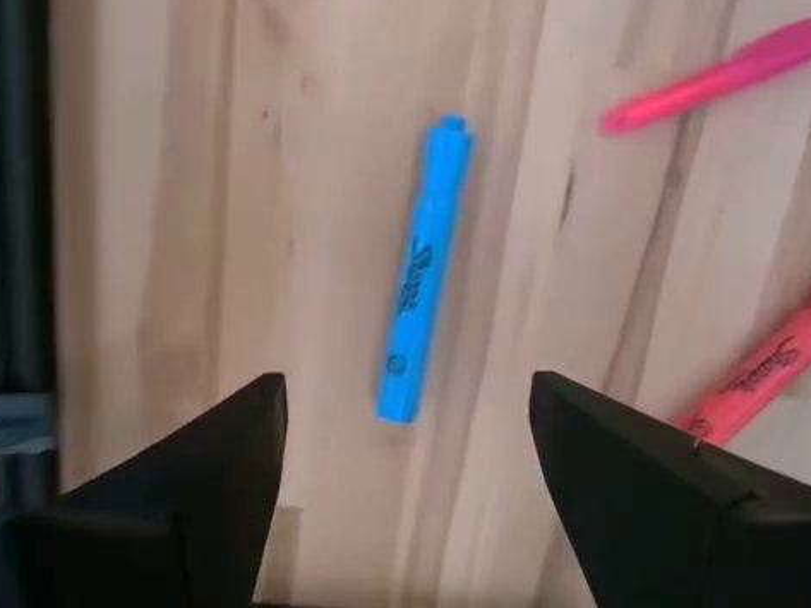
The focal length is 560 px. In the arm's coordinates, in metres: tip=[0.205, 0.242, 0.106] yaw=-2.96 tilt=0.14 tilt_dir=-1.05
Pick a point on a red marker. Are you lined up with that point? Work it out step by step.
Red marker: pixel (787, 350)
Going straight down, the gripper lands at: (403, 294)
Gap right in the image ≈ 0.161 m
Gap up in the image ≈ -0.026 m
Image right, in the arm's axes = (cos(yaw), sin(yaw)) = (cos(-2.96), sin(-2.96)) = (-0.984, -0.181)
Image up, in the arm's axes = (-sin(yaw), cos(yaw)) = (0.181, -0.984)
Move = gap right × image right + gap up × image up = 0.161 × (-0.984, -0.181) + (-0.026) × (0.181, -0.984) = (-0.163, -0.004) m
Goal = tip + move = (0.205, 0.242) + (-0.163, -0.004) = (0.042, 0.238) m
Length of the move = √((-0.163)² + (-0.004)²) = 0.163 m
Lined up (within 0.02 m)? 0.163 ≥ 0.02, so no
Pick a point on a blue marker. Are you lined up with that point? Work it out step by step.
Blue marker: pixel (414, 317)
Going straight down, the gripper lands at: (403, 294)
Gap right in the image ≈ 0.004 m
Gap up in the image ≈ -0.009 m
Image right, in the arm's axes = (cos(yaw), sin(yaw)) = (cos(-2.96), sin(-2.96)) = (-0.984, -0.181)
Image up, in the arm's axes = (-sin(yaw), cos(yaw)) = (0.181, -0.984)
Move = gap right × image right + gap up × image up = 0.004 × (-0.984, -0.181) + (-0.009) × (0.181, -0.984) = (-0.006, 0.008) m
Goal = tip + move = (0.205, 0.242) + (-0.006, 0.008) = (0.199, 0.250) m
Length of the move = √((-0.006)² + 0.008²) = 0.010 m
Lined up (within 0.02 m)? 0.010 < 0.02, so yes
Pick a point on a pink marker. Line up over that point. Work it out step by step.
Pink marker: pixel (729, 72)
Going straight down, the gripper lands at: (403, 294)
Gap right in the image ≈ 0.121 m
Gap up in the image ≈ 0.083 m
Image right, in the arm's axes = (cos(yaw), sin(yaw)) = (cos(-2.96), sin(-2.96)) = (-0.984, -0.181)
Image up, in the arm's axes = (-sin(yaw), cos(yaw)) = (0.181, -0.984)
Move = gap right × image right + gap up × image up = 0.121 × (-0.984, -0.181) + 0.083 × (0.181, -0.984) = (-0.104, -0.104) m
Goal = tip + move = (0.205, 0.242) + (-0.104, -0.104) = (0.101, 0.138) m
Length of the move = √((-0.104)² + (-0.104)²) = 0.147 m
Lined up to begin with (within 0.02 m)? 0.147 ≥ 0.02, so no
